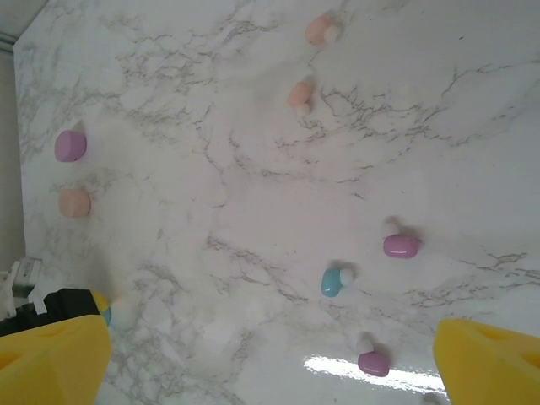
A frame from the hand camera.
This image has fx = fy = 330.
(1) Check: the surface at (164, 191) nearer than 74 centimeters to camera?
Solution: yep
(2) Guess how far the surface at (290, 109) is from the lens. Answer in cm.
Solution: 27.7 centimeters
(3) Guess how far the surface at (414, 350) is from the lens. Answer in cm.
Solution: 22.1 centimeters
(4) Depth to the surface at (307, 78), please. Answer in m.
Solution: 0.267 meters
